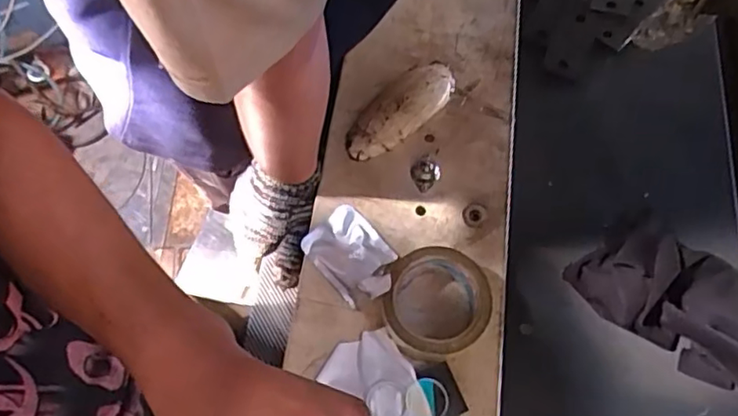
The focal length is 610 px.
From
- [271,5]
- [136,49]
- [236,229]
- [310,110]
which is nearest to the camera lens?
[271,5]

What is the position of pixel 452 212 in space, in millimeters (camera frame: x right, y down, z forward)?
(89, 4, 657)

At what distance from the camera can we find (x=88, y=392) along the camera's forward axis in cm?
36.8

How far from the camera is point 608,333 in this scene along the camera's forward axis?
632 mm

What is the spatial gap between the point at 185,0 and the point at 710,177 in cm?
62.4

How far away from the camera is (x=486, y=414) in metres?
0.59

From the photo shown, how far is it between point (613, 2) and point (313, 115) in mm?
523

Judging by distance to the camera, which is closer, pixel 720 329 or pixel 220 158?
pixel 720 329

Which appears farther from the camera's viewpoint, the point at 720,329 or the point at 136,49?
the point at 720,329

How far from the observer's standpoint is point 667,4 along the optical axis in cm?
69.4

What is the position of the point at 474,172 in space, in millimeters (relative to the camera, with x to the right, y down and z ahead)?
(117, -40, 680)

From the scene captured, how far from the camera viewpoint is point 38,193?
12.50 inches

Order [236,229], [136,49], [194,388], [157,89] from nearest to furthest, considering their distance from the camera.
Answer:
[194,388], [136,49], [157,89], [236,229]

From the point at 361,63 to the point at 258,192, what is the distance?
0.673 ft

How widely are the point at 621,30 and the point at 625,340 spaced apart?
1.278 feet

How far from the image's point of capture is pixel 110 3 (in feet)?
1.61

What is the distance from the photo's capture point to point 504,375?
2.004 feet

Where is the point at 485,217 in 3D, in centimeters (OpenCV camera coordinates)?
(12.3, 1.0, 65.1)

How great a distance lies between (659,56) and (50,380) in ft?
2.24

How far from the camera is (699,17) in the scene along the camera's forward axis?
659mm

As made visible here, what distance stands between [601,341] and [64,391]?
49.4 centimetres

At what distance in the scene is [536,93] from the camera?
76.7 cm

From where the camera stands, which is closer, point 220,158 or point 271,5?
point 271,5
